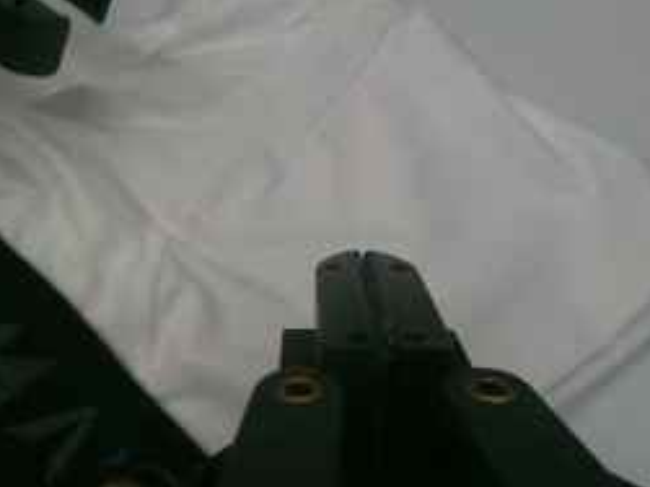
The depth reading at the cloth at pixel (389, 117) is 205 millimeters.
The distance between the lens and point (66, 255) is 165 millimeters.
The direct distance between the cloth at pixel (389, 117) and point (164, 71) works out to 90 millimeters.
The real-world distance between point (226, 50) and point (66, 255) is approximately 108 millimeters.
